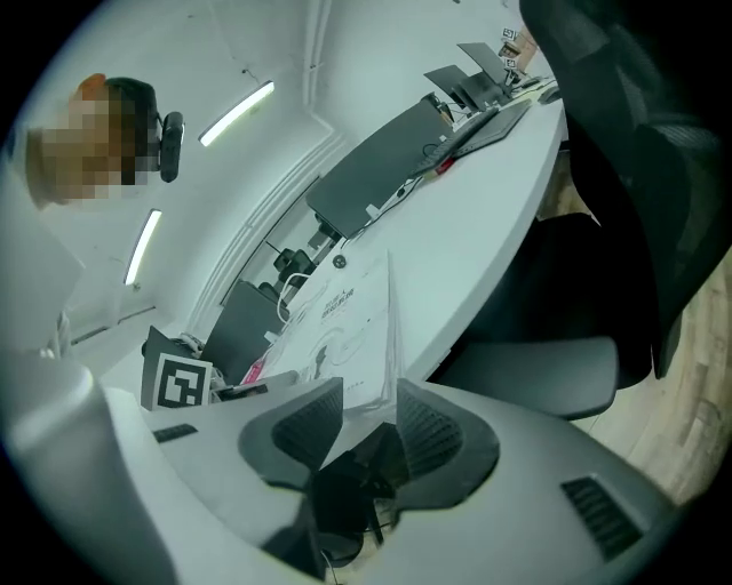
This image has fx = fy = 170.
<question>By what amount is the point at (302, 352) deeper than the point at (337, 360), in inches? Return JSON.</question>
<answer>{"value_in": 5}</answer>
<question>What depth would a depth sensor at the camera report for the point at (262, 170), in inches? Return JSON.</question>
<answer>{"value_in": 95}</answer>
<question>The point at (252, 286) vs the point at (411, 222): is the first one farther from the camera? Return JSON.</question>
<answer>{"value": true}</answer>
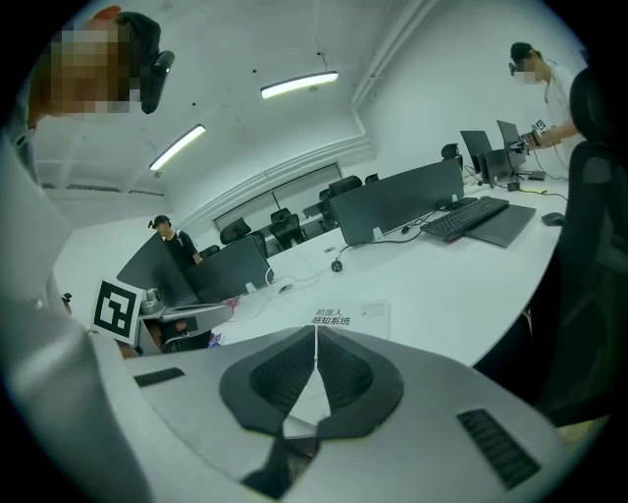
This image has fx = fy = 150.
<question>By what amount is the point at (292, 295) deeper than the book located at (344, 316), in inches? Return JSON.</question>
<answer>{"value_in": 8}</answer>
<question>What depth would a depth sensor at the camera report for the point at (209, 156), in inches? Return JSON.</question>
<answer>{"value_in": 101}</answer>
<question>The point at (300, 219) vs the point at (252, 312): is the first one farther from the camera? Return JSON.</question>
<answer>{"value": true}</answer>
